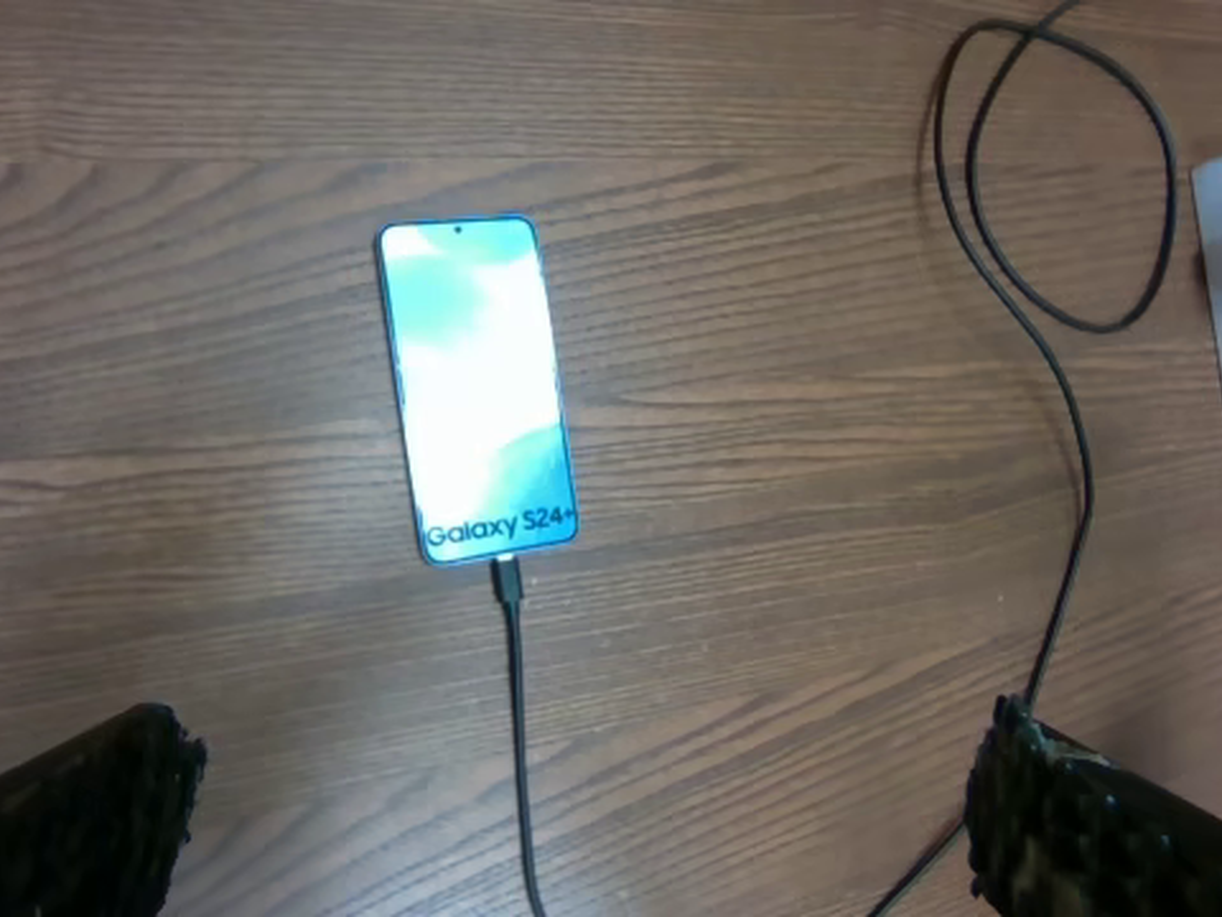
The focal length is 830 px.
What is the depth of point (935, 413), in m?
0.480
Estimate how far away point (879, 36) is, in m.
0.478
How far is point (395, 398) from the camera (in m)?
0.380
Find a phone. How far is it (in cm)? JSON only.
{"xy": [464, 276], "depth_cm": 38.5}
